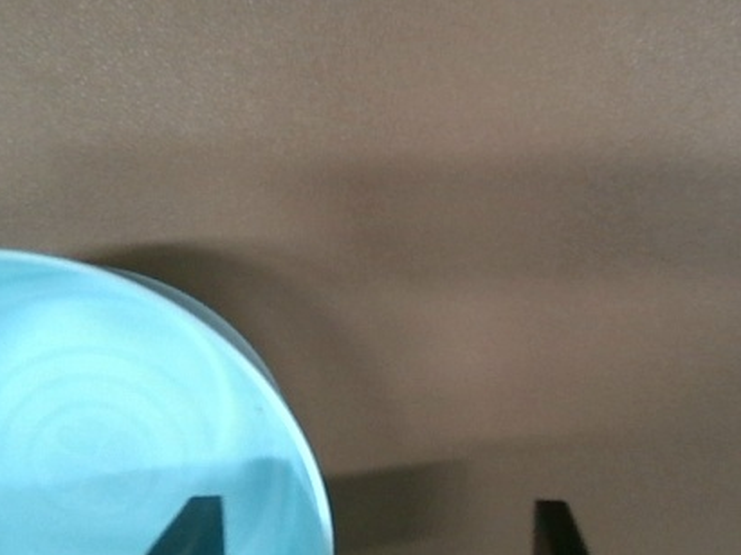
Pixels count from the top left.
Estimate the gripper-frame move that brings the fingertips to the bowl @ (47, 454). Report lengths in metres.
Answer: 0.081 to the left, 0.016 up, 0.005 forward
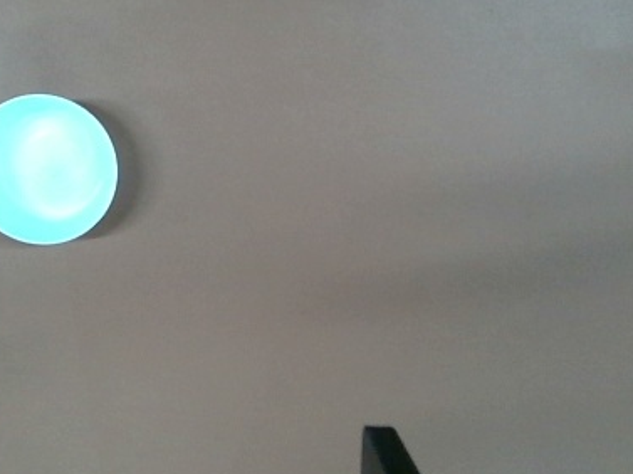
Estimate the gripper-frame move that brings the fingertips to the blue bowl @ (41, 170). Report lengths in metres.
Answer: 0.138 to the left, 0.043 up, 0.396 forward
